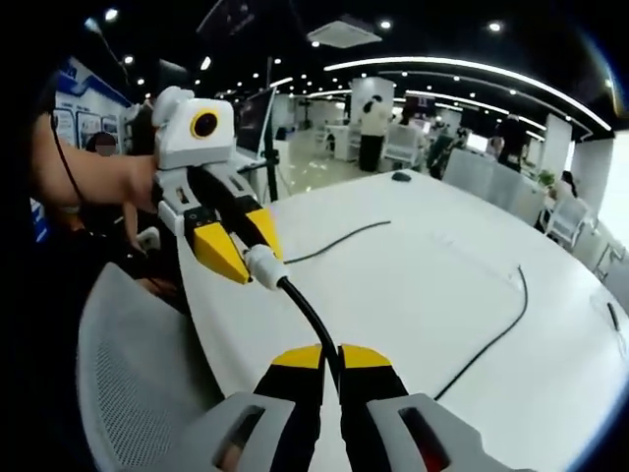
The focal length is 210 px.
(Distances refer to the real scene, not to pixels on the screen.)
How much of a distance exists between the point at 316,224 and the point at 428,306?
35.0 cm

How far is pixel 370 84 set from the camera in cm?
419.7

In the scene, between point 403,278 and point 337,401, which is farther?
point 403,278

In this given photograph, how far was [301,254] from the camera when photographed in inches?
17.83

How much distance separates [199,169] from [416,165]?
121.84 inches

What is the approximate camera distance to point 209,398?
0.201 metres

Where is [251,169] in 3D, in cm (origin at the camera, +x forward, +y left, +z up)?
(57.4, 21.8, 22.6)

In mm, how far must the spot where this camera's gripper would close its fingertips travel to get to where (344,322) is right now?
198

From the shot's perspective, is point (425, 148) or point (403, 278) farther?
point (425, 148)

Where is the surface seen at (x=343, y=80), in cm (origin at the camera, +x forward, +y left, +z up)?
(447.4, -56.5, 460.4)

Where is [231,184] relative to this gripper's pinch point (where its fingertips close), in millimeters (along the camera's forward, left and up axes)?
(40, 85, 115)

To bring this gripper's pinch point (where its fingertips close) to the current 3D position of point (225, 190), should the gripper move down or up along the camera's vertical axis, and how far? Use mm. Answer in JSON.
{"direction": "up", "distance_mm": 108}

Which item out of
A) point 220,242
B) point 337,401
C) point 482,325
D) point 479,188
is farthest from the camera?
point 479,188

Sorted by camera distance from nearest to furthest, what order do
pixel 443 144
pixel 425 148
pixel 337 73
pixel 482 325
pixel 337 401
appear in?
1. pixel 337 401
2. pixel 482 325
3. pixel 443 144
4. pixel 425 148
5. pixel 337 73

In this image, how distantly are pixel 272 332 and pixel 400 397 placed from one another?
0.276 meters

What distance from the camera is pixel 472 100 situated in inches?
132.70

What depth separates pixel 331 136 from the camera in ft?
13.318

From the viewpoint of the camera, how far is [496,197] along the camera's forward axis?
0.781 metres

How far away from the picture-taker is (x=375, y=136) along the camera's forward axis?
3041mm

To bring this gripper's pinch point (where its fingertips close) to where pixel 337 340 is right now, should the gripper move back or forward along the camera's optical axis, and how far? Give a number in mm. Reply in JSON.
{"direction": "forward", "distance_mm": 158}

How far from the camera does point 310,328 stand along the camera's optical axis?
0.301 metres

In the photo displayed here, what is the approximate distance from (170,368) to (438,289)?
489 mm

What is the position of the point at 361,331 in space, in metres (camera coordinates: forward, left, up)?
(0.296, -0.058, -0.134)

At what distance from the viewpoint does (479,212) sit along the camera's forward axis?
680mm

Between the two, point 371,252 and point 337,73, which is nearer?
point 371,252

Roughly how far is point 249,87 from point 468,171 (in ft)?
18.536

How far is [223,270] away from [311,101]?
20.376ft
